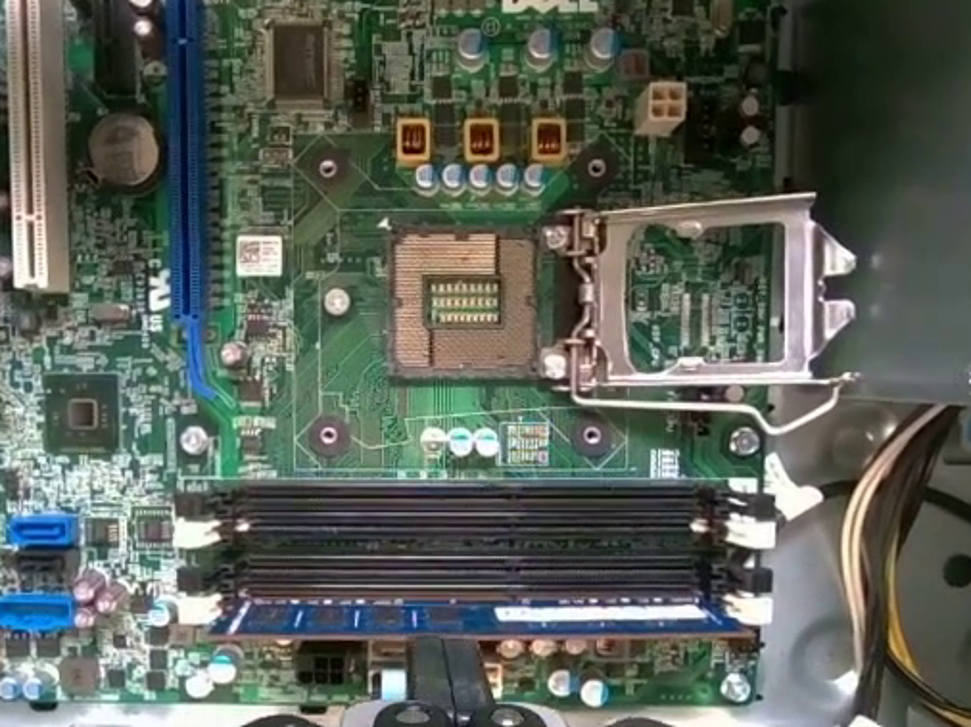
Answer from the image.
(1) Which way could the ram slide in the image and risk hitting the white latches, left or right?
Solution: Left.
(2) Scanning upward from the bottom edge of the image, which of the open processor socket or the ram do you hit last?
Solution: The open processor socket.
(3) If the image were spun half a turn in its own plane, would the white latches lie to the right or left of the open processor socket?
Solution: Right.
